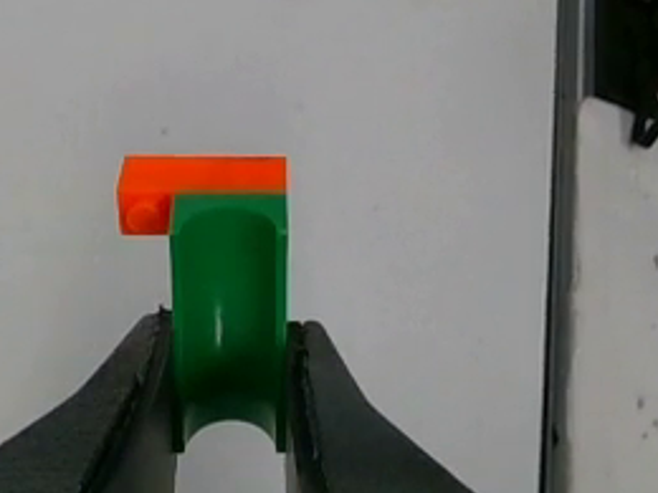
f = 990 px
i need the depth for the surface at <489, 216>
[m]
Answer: Approx. 0.482 m.
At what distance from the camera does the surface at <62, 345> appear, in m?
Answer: Approx. 0.377 m.
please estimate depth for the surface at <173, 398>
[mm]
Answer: Approx. 108 mm.
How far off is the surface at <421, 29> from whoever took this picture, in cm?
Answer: Approx. 51.2 cm.
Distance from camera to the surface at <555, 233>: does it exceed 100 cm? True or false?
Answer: False.
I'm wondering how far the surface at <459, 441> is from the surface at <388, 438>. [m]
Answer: Approx. 0.339 m.
